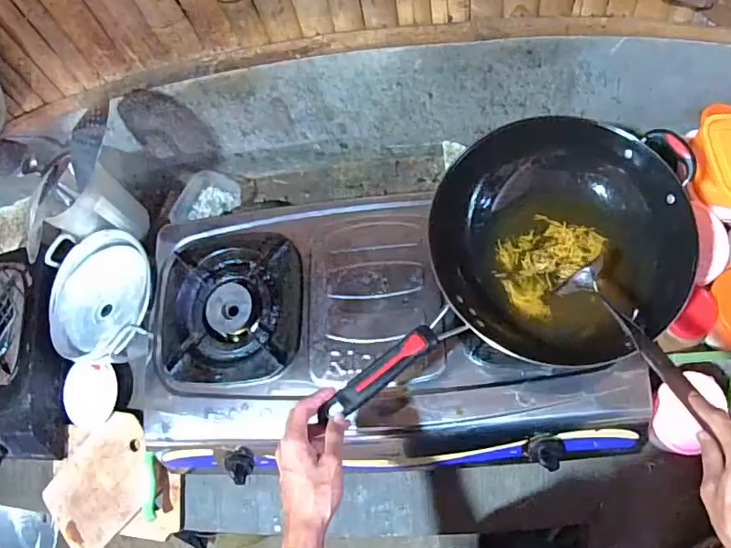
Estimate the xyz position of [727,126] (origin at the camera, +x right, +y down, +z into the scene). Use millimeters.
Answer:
(502, -227, 662)

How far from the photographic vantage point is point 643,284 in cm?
62.2

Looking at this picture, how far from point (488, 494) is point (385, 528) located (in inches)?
6.13

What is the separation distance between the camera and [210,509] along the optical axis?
0.80 metres

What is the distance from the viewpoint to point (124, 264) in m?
0.88

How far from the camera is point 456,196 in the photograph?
643 millimetres

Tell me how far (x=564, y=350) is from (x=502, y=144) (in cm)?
25.8

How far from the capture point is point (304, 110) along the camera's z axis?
0.82 metres

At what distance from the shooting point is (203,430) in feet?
2.38

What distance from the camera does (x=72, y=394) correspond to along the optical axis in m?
1.10

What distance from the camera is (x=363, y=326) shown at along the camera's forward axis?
73.2cm

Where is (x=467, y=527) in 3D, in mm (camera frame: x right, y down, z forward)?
(135, 352, 719)

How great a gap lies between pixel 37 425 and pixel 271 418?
0.44 metres

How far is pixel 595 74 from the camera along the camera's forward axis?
2.343ft

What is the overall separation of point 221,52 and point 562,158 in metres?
0.46

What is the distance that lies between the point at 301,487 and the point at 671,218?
528 millimetres

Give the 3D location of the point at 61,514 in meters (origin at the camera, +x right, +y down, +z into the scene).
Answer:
(-0.547, 0.391, 0.811)
